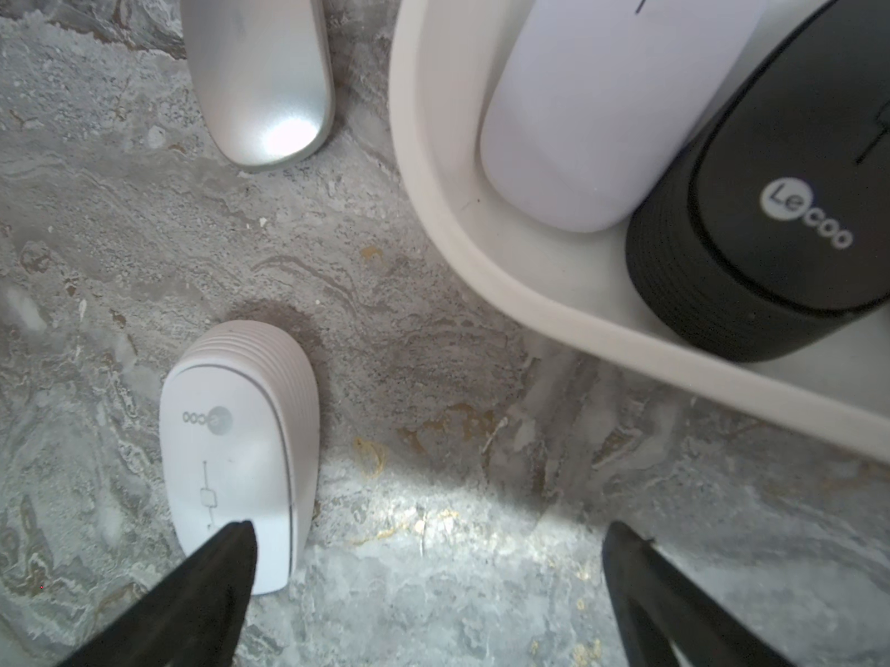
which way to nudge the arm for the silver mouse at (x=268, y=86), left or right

left

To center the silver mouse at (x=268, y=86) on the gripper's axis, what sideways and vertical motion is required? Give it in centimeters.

left by 6.1 centimeters, then up by 10.1 centimeters

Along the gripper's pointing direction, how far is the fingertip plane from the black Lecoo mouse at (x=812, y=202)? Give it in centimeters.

approx. 2.8 centimeters

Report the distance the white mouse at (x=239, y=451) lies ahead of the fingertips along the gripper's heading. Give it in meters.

approx. 0.037 meters

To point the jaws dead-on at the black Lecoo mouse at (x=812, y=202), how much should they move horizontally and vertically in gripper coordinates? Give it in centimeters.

right by 8.9 centimeters, then up by 7.4 centimeters

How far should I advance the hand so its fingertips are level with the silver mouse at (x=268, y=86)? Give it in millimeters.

approx. 99 millimeters

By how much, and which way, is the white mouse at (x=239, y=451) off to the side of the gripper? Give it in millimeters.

left by 68 millimeters

